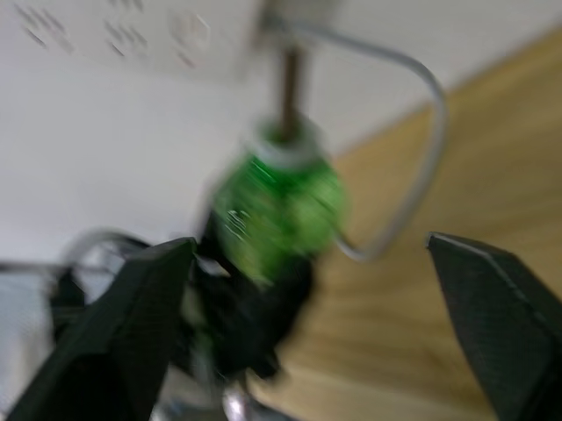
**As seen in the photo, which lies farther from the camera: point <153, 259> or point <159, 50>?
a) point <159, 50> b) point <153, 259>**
a

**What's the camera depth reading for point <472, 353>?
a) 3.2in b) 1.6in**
a

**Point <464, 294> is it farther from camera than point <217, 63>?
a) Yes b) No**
b

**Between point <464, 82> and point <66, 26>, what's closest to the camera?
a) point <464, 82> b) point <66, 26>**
b

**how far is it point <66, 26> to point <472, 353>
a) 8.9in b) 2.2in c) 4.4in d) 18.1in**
a

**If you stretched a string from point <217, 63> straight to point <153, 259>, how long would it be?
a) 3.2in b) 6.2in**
b

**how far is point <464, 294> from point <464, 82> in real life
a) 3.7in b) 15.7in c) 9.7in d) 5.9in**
c

